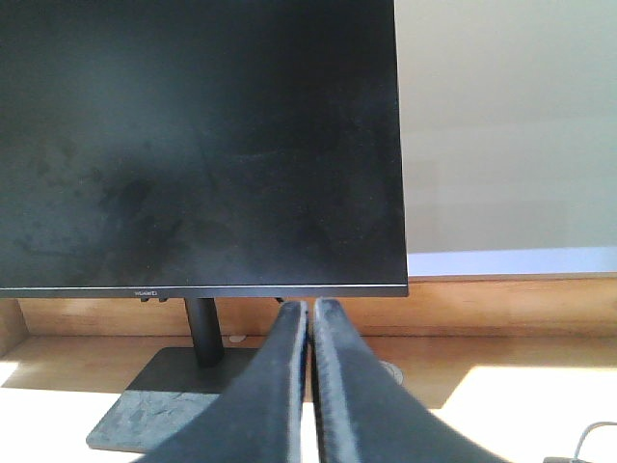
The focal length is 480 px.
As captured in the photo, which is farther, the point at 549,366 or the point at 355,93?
the point at 549,366

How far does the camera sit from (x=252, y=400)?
7.4cm

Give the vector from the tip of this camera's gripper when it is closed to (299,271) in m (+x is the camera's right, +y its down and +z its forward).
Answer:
(-0.009, 0.023, 0.342)

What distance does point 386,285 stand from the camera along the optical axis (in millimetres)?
442

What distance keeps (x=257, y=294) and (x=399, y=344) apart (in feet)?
0.841

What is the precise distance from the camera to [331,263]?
1.484 ft

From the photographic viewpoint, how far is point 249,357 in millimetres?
644

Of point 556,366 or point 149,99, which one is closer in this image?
point 149,99

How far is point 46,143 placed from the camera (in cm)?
48.1

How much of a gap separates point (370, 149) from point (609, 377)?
0.384m

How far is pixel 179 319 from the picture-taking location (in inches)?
28.52

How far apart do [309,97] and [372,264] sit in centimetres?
16.1

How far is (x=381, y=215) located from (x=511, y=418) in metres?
0.262

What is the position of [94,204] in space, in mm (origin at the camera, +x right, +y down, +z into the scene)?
(-219, -13, 494)

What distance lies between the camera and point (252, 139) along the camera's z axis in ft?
1.406

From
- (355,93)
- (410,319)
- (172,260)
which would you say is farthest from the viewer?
(410,319)

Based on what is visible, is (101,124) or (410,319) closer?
(101,124)

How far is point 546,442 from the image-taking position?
1.501 feet

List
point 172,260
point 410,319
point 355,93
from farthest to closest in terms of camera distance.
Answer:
1. point 410,319
2. point 172,260
3. point 355,93

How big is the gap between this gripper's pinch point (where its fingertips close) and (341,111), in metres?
0.306

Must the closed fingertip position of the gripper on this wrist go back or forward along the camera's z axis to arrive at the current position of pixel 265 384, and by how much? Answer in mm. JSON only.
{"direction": "back", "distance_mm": 41}

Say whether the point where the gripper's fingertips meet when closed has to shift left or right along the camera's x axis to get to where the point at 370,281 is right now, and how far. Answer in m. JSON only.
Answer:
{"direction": "right", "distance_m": 0.058}

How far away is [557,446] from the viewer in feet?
1.482

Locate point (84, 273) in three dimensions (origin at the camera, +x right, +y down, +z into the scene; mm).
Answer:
(-245, 62, 527)

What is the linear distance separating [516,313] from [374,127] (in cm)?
37.0

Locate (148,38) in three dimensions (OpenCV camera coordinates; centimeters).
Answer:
(-13.9, -15.7, 42.0)

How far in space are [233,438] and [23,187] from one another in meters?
0.534
